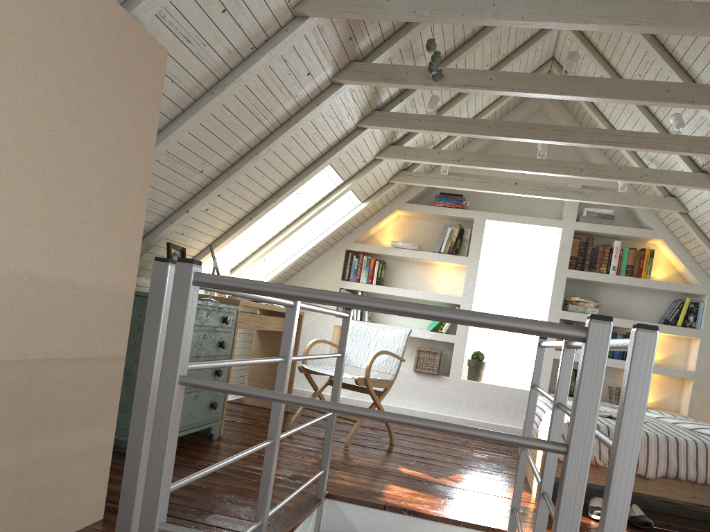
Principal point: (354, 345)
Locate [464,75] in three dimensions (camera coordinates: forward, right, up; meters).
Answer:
(2.72, 0.49, 1.20)

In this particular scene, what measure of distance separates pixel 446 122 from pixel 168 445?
2.82 meters

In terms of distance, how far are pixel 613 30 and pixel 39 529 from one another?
239 cm

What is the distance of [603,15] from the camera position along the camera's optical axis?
2.03 meters

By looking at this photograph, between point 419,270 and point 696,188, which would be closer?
point 696,188

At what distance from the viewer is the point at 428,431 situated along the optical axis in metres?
4.94

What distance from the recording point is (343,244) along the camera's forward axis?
5.22 metres

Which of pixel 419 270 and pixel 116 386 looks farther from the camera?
pixel 419 270

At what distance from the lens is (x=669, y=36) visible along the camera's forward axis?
3.05 metres

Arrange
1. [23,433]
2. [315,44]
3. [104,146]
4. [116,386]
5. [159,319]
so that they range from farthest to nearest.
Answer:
1. [315,44]
2. [116,386]
3. [104,146]
4. [23,433]
5. [159,319]

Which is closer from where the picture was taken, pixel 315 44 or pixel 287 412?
pixel 315 44

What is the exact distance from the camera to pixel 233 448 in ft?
10.8

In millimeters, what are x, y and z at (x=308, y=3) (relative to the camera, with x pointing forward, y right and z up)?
(2236, -172, 1256)

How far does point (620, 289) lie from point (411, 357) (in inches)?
70.6

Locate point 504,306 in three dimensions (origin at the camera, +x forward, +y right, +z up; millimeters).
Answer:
(5306, 1300, 337)

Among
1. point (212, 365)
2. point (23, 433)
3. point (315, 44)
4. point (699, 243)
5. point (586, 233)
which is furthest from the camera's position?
point (586, 233)

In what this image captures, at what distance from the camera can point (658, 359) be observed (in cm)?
491

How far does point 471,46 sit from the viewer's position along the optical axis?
3348mm

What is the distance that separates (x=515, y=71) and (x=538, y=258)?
1621 millimetres

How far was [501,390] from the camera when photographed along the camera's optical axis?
4958mm

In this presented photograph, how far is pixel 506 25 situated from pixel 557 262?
2.98m

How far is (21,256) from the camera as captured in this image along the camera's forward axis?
58.6 inches

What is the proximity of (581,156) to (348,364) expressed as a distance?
2654 millimetres
